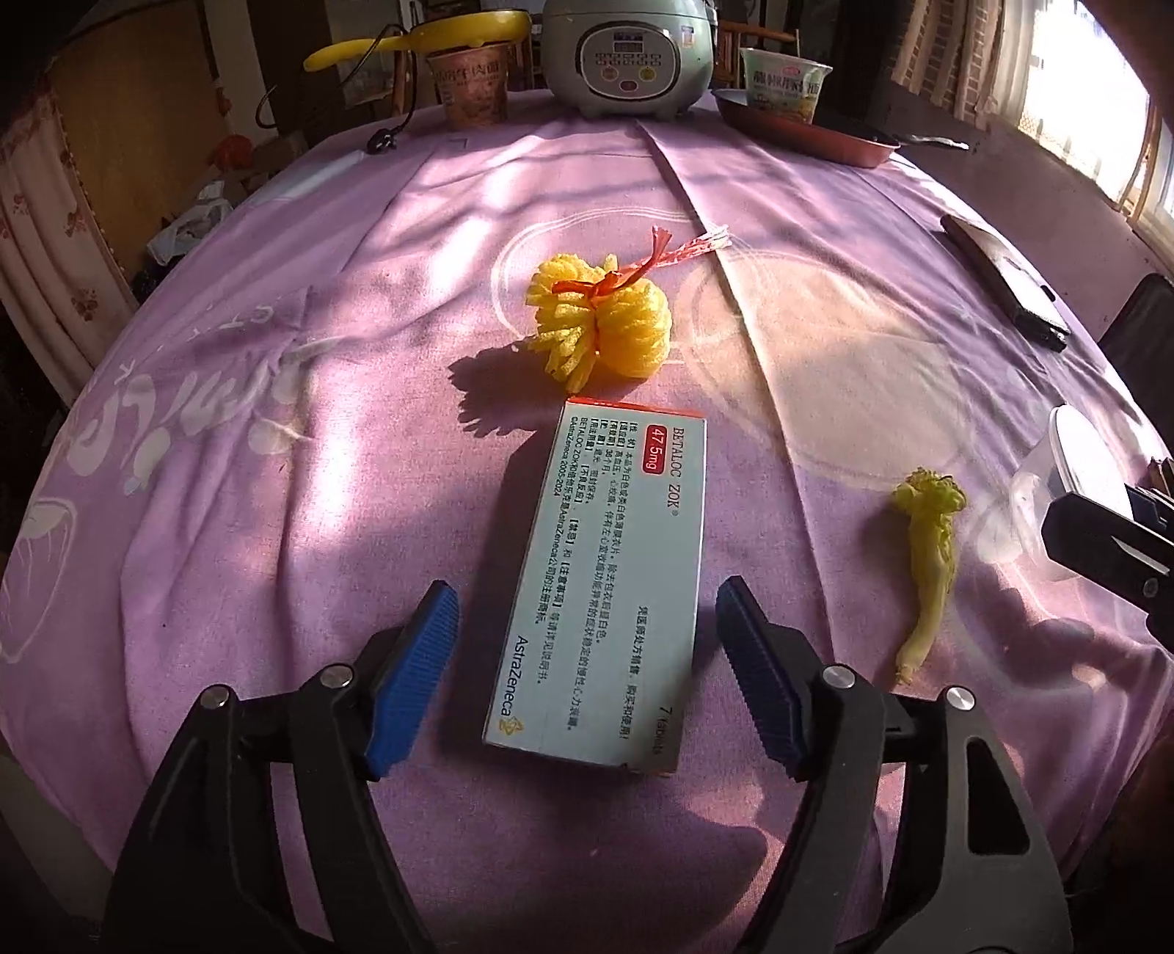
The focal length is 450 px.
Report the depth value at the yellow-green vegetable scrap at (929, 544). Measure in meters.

0.115 m.

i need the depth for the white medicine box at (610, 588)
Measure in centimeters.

11.1 cm.

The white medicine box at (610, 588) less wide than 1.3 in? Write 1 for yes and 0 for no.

0

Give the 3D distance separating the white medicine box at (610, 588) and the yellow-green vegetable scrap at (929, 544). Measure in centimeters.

Looks like 10.6 cm.

